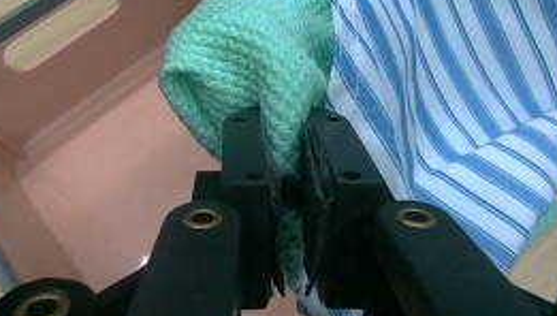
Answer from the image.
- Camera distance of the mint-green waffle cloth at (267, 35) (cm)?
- 9.7 centimeters
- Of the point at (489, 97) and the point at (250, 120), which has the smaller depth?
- the point at (250, 120)
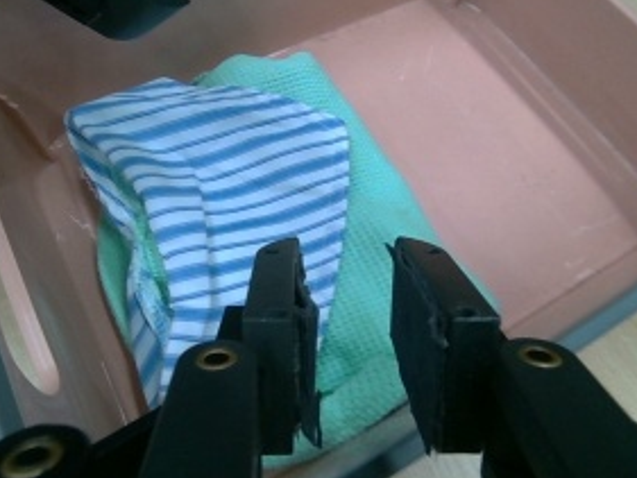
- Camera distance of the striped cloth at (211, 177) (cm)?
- 18.5 centimeters
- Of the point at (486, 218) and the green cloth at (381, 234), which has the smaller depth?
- the green cloth at (381, 234)
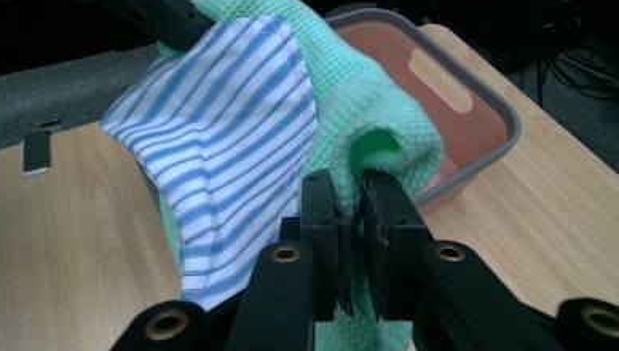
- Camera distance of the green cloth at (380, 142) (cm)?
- 9.6 centimeters
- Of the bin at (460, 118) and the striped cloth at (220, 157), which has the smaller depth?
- the striped cloth
